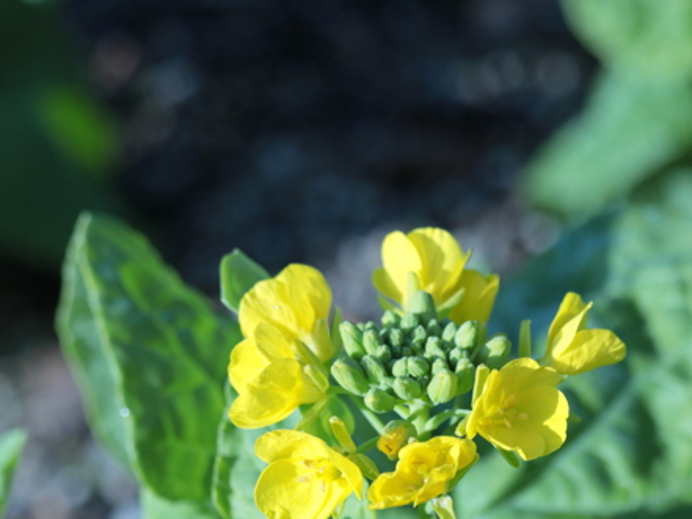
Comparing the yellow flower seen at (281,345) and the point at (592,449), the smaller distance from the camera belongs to the yellow flower seen at (281,345).
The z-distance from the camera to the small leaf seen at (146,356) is 11.3 inches.
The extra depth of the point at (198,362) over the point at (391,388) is 2.0 inches.
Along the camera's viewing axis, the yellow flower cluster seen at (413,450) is 9.2 inches out.
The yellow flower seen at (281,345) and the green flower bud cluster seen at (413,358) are 0.6 inches apart.
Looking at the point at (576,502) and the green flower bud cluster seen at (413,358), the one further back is the point at (576,502).
